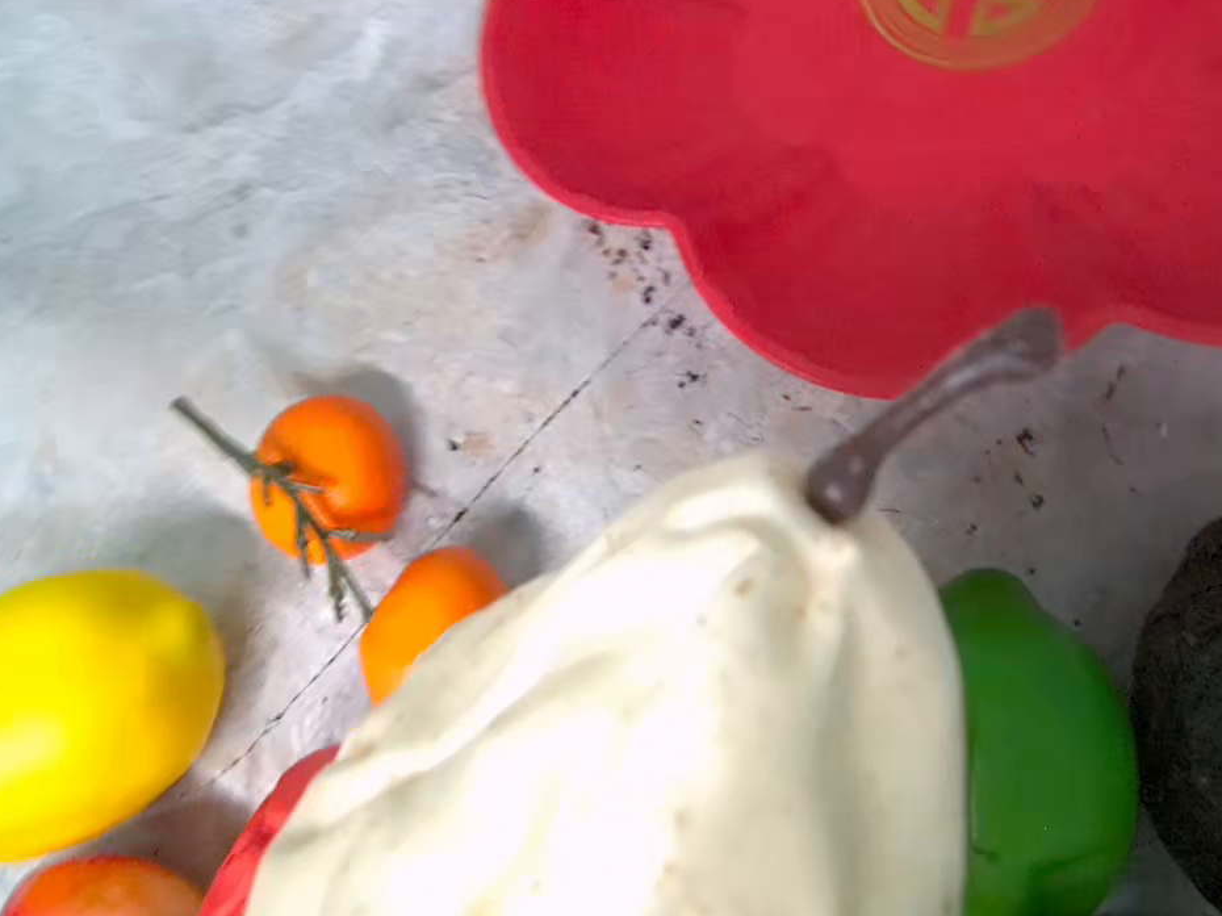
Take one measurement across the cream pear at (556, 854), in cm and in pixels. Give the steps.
Actual size: about 5.8 cm
Opposite edges: (267, 854), (963, 854)
Size in pixels = 963 - 267 = 696 px
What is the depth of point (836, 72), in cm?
24.0
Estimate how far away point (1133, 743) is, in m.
0.161
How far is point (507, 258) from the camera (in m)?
0.260
